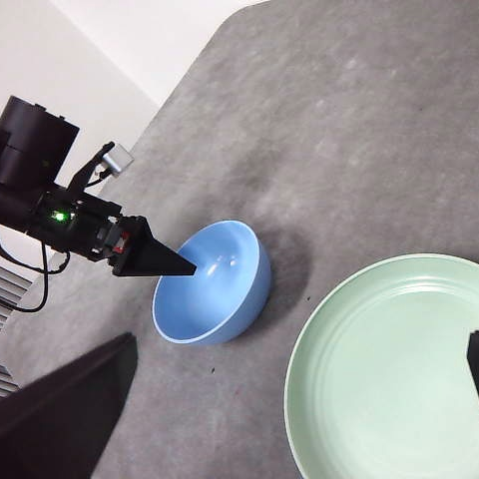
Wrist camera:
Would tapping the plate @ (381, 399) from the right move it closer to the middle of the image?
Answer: yes
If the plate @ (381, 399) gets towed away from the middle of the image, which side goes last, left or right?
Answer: left
